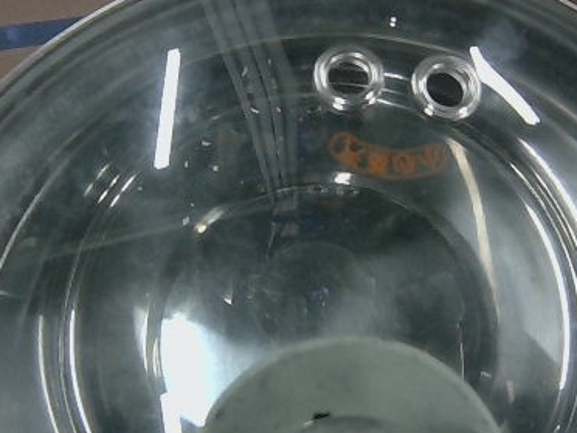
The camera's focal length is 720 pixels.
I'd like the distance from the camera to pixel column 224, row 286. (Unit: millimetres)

about 254 mm

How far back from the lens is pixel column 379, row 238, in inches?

about 10.2 in

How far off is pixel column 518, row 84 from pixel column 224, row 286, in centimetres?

about 11.9 cm

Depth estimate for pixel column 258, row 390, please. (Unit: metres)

about 0.153 m

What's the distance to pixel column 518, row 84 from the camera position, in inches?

about 7.9 in

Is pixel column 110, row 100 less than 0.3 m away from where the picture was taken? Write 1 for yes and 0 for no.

1

